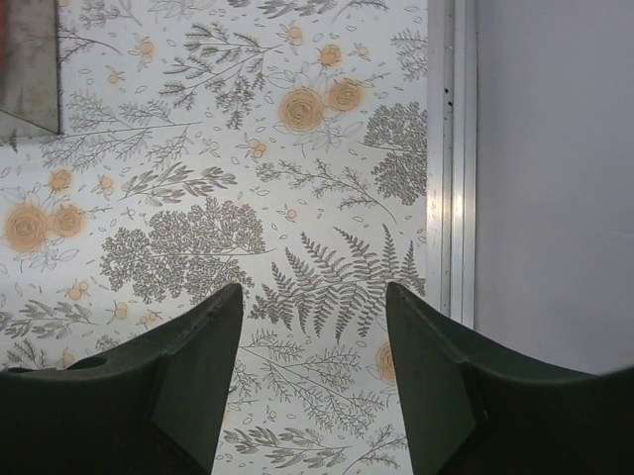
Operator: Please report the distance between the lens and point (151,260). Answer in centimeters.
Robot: 35.3 cm.
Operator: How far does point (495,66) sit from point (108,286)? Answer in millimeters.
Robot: 392 mm.
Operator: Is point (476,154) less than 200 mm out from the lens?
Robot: No.
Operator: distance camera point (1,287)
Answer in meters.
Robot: 0.361 m.
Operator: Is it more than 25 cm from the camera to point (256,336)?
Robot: Yes.
